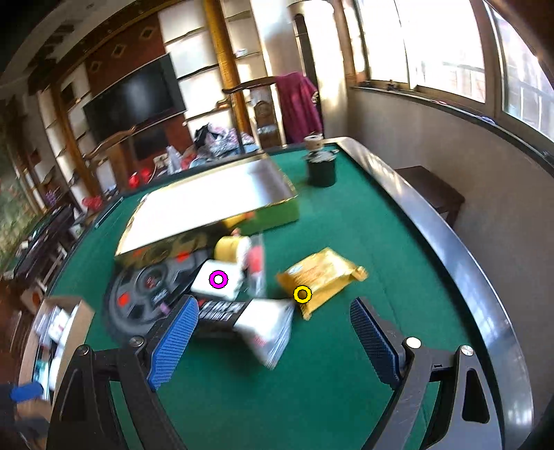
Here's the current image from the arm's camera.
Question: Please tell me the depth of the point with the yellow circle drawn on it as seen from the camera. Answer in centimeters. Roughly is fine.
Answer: About 20 centimetres

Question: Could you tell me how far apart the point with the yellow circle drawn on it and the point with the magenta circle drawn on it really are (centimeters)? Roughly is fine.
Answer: About 10 centimetres

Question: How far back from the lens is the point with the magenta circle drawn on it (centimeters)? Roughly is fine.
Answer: About 24 centimetres

